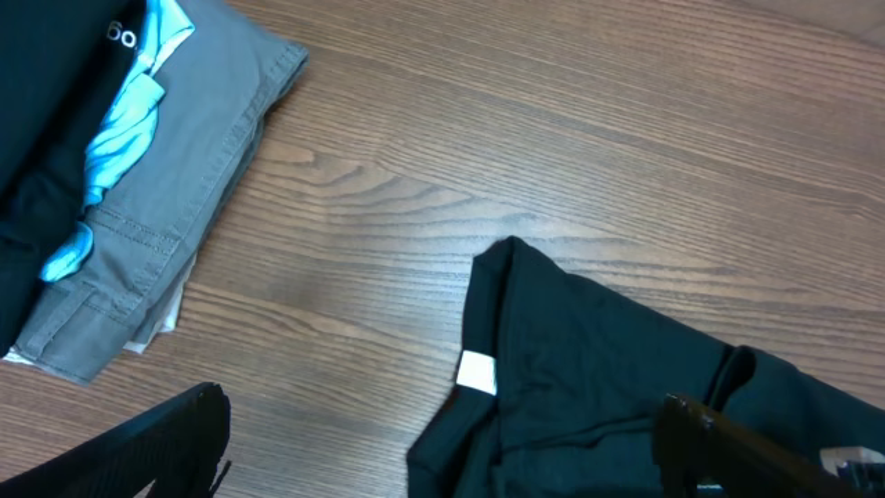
Must the end effector translate rightward to align with the black fabric seen at 42,202? Answer: no
From fingertips to the black garment seen at 548,440, what's the distance (cm)? Answer: 29.3 cm
Compute the distance along the gripper's forward axis from the finger tips to the black fabric seen at 42,202. Measure in cm. Answer: 15.8 cm
